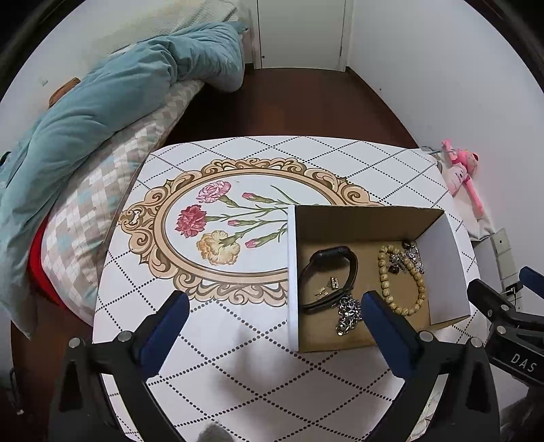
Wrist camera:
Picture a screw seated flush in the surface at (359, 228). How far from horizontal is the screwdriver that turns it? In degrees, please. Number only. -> 4
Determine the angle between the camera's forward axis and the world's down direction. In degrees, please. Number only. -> 31
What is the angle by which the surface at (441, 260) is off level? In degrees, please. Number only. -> 90
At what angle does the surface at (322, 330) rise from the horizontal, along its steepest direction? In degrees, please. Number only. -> 1
